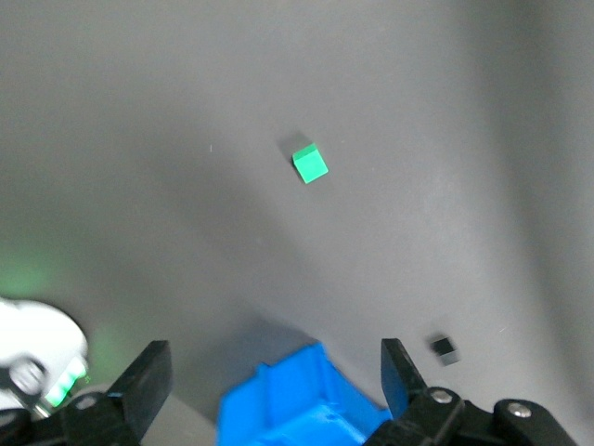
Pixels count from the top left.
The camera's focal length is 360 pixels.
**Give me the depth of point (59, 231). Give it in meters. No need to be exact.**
0.53

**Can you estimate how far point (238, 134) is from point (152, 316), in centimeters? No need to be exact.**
35

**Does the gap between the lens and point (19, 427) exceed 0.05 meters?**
Yes.

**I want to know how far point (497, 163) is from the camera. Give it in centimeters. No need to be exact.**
55

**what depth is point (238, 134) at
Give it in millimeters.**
490

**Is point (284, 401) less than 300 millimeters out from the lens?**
No.

